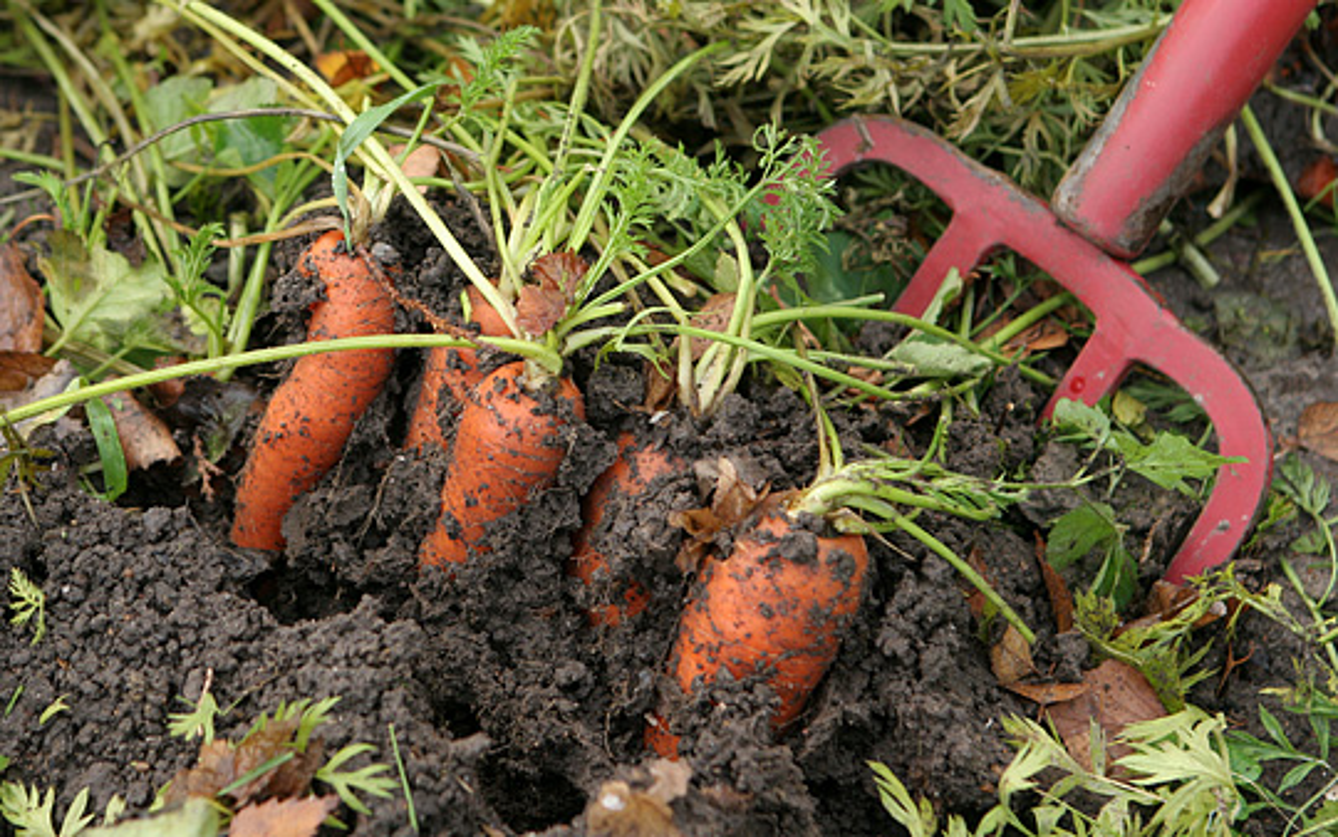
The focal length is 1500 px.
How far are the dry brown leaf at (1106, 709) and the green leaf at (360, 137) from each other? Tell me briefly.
roughly 12.5 inches
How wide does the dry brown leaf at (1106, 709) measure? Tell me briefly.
Around 1.4 inches across.
